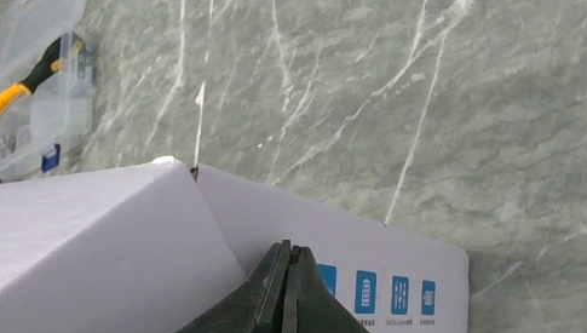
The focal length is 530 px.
whether point x=91, y=190 is farther from the viewer than point x=27, y=325
1) No 2) Yes
2)
whether point x=331, y=9 is farther from the viewer than point x=236, y=251
1) Yes 2) No
1)
whether point x=121, y=195 is farther from the viewer than point x=441, y=290
1) No 2) Yes
1)
